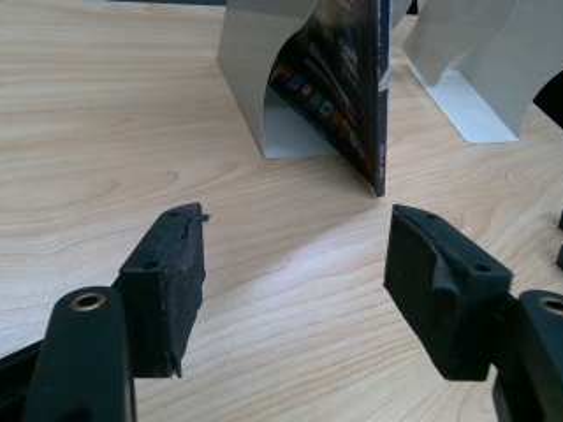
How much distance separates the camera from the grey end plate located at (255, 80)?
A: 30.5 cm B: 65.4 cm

A

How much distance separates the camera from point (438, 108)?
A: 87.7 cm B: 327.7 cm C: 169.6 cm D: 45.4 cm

D

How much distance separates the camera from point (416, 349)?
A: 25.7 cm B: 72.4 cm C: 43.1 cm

A

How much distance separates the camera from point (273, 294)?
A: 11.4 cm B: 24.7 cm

B

